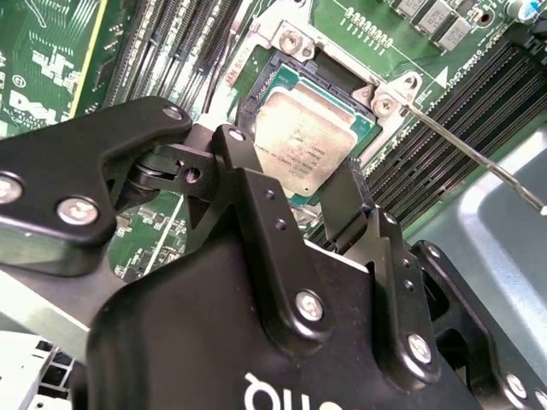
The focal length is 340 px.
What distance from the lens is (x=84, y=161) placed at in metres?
0.073

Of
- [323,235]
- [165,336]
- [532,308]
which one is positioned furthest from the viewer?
[323,235]

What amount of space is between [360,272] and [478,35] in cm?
10.6

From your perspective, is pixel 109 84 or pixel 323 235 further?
pixel 323 235

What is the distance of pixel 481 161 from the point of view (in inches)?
4.16

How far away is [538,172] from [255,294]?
0.149 metres

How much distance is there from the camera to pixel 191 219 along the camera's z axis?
0.375ft

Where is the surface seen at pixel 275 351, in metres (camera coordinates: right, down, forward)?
(0.001, 0.028, 0.063)

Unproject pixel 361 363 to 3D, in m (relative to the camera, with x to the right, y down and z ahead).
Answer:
(0.019, 0.034, 0.071)

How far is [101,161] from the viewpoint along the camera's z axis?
7.5 centimetres

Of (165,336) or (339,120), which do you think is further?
(339,120)

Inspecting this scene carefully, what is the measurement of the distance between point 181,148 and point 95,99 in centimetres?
5.5

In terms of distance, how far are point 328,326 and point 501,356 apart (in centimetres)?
6.0

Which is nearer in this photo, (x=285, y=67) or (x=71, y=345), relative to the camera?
(x=71, y=345)

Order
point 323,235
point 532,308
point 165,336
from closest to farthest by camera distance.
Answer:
point 165,336 → point 532,308 → point 323,235

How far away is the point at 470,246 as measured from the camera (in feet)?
0.521

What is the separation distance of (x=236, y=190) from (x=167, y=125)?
0.098 ft

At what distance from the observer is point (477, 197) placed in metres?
0.170

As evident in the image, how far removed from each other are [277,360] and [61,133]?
68 millimetres

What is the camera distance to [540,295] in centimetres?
12.7

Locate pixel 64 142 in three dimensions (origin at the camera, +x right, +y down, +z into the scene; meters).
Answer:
(-0.046, -0.014, 0.074)

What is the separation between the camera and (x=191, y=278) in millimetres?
67

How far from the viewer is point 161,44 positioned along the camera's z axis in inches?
5.16
